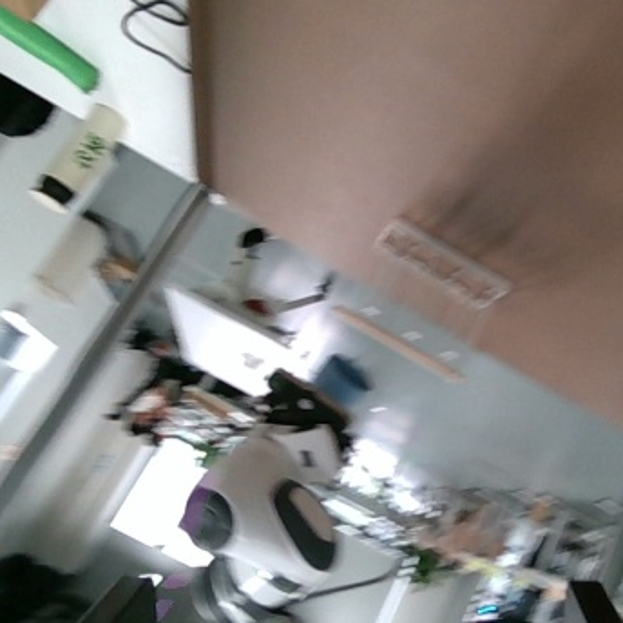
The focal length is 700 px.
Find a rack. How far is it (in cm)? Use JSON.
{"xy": [442, 259], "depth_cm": 122.6}
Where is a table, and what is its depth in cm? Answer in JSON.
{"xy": [593, 120], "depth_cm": 75.7}
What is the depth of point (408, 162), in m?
1.003
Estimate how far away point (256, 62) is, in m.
0.952
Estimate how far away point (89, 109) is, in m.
1.365
